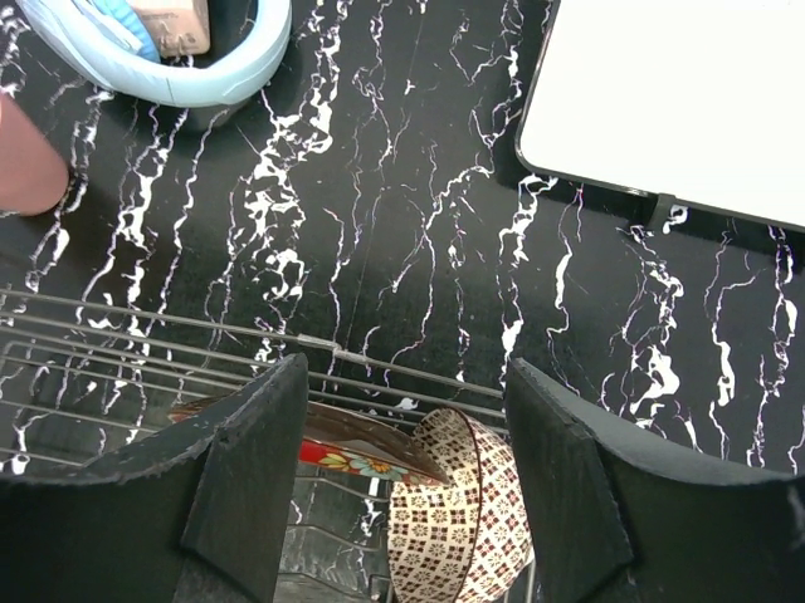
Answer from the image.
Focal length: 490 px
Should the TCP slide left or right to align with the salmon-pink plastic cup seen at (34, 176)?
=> Left.
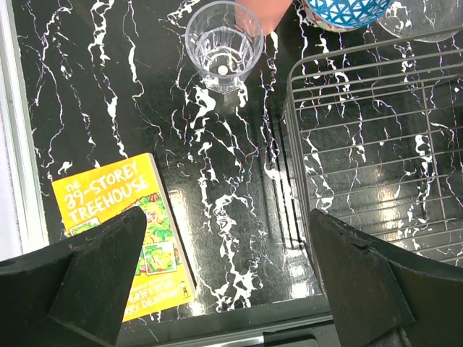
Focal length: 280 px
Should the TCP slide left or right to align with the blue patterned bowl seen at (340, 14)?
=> Right.
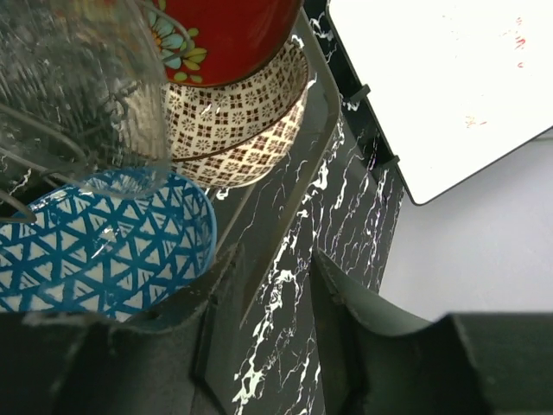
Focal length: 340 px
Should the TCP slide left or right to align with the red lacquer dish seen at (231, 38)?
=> Left.
